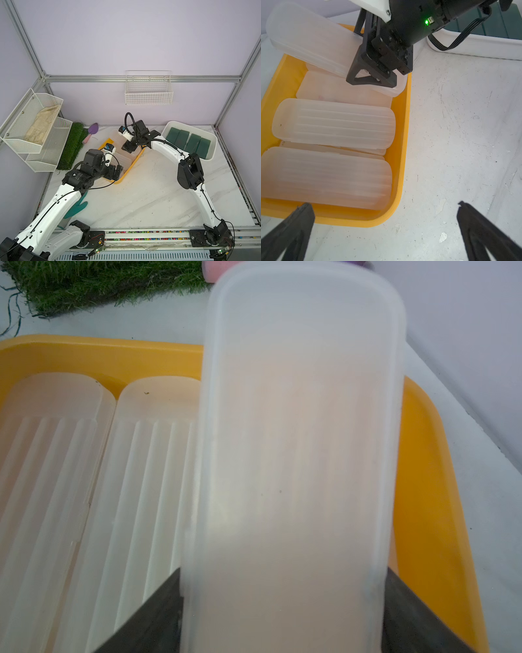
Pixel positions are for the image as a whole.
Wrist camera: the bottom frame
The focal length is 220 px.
### Tell me how far into the scene the surface at [513, 577] sits, measured from the camera.
around 184 millimetres

### What depth would a depth sensor at the camera report for the tray at [427, 465]?
around 161 millimetres

### Camera distance of the surface at [36, 443]?
around 181 millimetres

### How far off is the surface at [26, 612] from whoever took this picture?
around 158 millimetres

